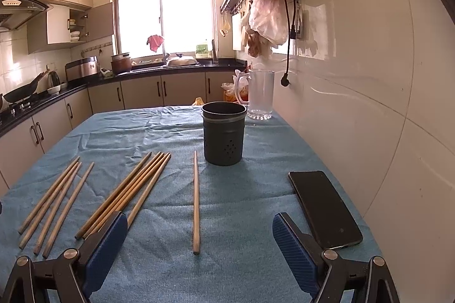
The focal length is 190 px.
Which of the image's two halves, right or left, should you print if you want the black phone out of the print?
left
If the camera panned right, would the black phone's distance from the centre of the view grow?
no
